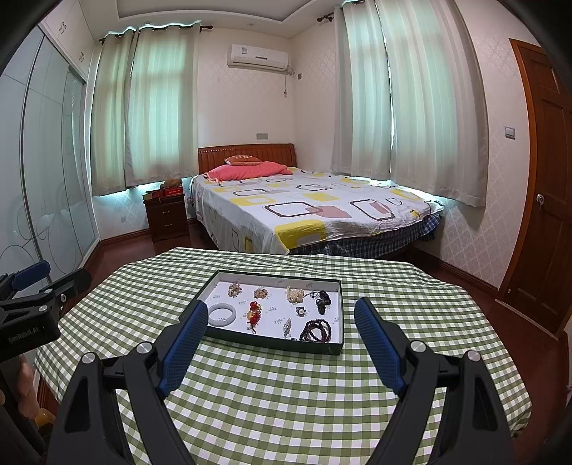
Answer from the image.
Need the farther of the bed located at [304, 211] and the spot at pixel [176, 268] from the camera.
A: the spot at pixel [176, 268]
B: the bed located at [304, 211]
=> B
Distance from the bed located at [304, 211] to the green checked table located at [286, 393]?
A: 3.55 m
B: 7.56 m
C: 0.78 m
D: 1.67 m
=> C
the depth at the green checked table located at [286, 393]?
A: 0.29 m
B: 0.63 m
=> A
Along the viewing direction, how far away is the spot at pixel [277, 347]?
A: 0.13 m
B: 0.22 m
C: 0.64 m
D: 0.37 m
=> D
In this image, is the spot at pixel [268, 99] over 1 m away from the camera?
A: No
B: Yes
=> B
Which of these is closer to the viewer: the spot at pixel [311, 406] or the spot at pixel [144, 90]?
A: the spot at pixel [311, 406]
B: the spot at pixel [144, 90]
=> A
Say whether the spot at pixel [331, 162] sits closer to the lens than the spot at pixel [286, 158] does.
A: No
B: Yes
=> B
